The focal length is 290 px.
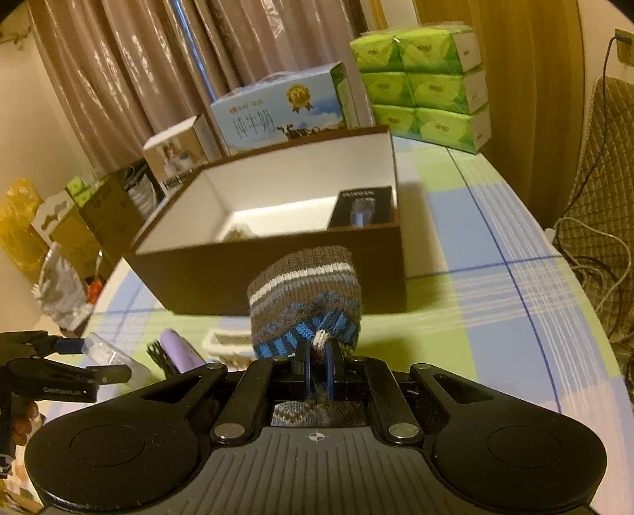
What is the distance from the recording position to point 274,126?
1.782 ft

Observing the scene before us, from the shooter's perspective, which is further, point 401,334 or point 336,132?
point 336,132

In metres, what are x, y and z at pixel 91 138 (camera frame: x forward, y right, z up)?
(1.312, -1.416, 0.850)

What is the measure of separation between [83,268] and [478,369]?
4.702 feet

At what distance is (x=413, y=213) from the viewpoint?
0.413 meters

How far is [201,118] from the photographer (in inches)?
22.82

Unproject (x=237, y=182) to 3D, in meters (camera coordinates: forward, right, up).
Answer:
(0.503, -0.143, 0.163)

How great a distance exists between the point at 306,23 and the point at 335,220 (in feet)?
4.143

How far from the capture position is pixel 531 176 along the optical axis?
0.665m

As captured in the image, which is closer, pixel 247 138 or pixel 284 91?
pixel 284 91

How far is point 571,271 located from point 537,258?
0.052 m

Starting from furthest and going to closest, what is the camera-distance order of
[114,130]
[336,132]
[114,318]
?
[114,130]
[114,318]
[336,132]

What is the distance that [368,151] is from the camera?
421mm

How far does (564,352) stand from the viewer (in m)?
0.207

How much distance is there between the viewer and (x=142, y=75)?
107.7 centimetres

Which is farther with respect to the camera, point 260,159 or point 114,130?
point 114,130

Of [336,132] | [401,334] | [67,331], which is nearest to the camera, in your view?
[401,334]

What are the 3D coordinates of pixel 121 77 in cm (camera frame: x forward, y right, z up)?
(104.6, -102.5, 102.9)

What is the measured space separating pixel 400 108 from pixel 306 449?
0.656m

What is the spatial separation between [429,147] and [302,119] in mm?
267

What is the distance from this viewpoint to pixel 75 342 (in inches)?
10.01

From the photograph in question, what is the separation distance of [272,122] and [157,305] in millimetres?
409

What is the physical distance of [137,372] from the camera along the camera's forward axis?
0.257m
